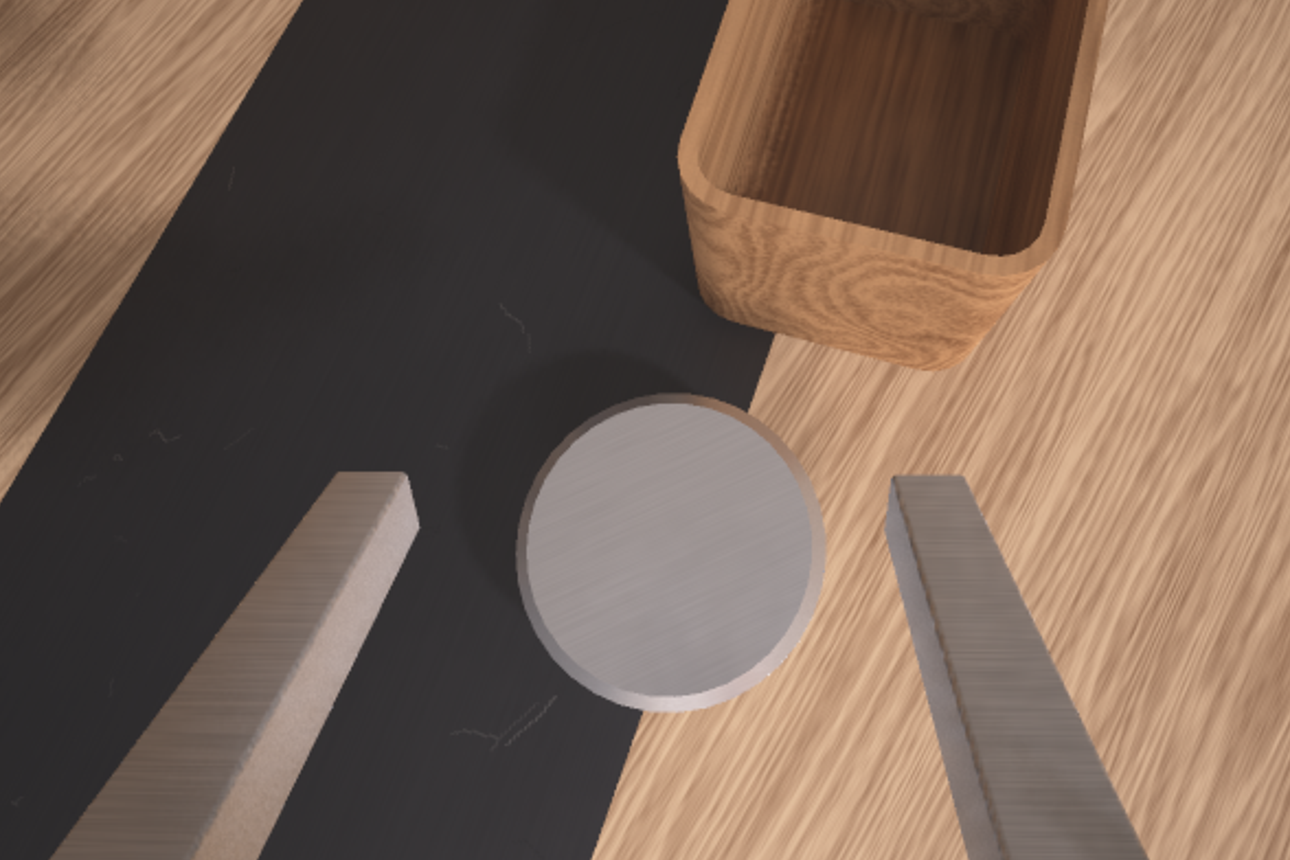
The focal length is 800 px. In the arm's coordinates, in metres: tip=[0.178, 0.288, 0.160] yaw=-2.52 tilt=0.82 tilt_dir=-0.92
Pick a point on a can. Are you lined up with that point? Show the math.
Can: at (670, 553)
Where the gripper would land if lowered straight down: (700, 558)
Gap right in the picture ≈ -0.008 m
Gap up in the picture ≈ 0.001 m
Picture right, in the arm's axes = (cos(yaw), sin(yaw)) = (cos(-2.52), sin(-2.52)) = (-0.813, -0.582)
Picture up, in the arm's axes = (-sin(yaw), cos(yaw)) = (0.582, -0.813)
Move = gap right × picture right + gap up × picture up = -0.008 × (-0.813, -0.582) + 0.001 × (0.582, -0.813) = (0.007, 0.004) m
Target = tip + move = (0.178, 0.288) + (0.007, 0.004) = (0.185, 0.292) m
Distance to move = √(0.007² + 0.004²) = 0.008 m
Lined up (within 0.02 m)? 0.008 < 0.02, so yes
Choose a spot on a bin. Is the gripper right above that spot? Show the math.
Bin: at (902, 84)
Where the gripper would land if lowered straight down: (700, 558)
Gap right in the picture ≈ 0.070 m
Gap up in the picture ≈ 0.170 m
Picture right, in the arm's axes = (cos(yaw), sin(yaw)) = (cos(-2.52), sin(-2.52)) = (-0.813, -0.582)
Picture up, in the arm's axes = (-sin(yaw), cos(yaw)) = (0.582, -0.813)
Move = gap right × picture right + gap up × picture up = 0.070 × (-0.813, -0.582) + 0.170 × (0.582, -0.813) = (0.042, -0.179) m
Target = tip + move = (0.178, 0.288) + (0.042, -0.179) = (0.220, 0.109) m
Distance to move = √(0.042² + (-0.179)²) = 0.184 m
Lined up (within 0.02 m)? 0.184 ≥ 0.02, so no
